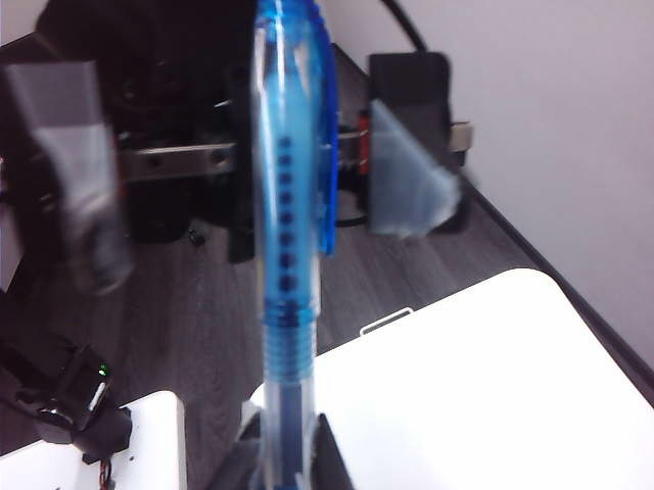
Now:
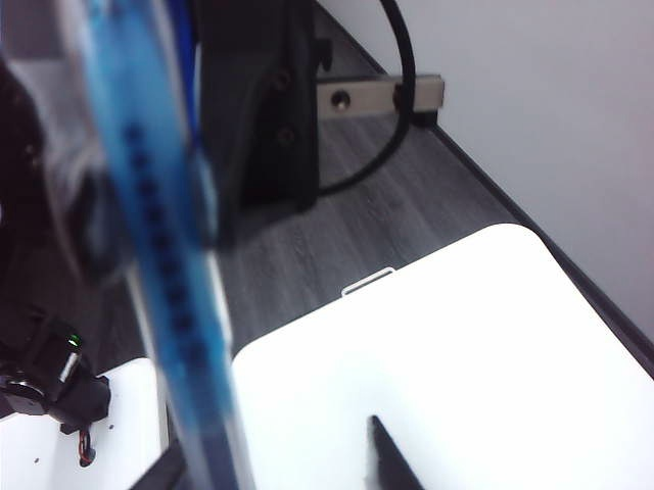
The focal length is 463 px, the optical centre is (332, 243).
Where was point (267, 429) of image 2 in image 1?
hidden
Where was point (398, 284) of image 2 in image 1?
[416, 324]
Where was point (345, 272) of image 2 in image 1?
[361, 309]
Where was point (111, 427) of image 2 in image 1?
[132, 459]
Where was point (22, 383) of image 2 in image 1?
[54, 411]
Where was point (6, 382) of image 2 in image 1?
[38, 410]
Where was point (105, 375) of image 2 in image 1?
[128, 406]
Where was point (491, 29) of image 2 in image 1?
[507, 77]
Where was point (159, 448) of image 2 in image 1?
[179, 482]
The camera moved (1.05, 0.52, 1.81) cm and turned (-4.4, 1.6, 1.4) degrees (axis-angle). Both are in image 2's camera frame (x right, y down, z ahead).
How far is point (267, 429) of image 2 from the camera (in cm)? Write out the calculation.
Match in image 1: hidden, so can't triangulate
Depth by eye ≈ 56.5 cm
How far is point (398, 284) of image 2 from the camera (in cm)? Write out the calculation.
Match in image 1: (416, 324)
Lens distortion: small
With the camera's turn undone = (416, 324) rotated by (4.4, -1.6, -1.4) degrees = (403, 286)
Parallax in x = 403 − 398 = 5 px, too small to triangulate
Depth by eye ≈ 65.8 cm
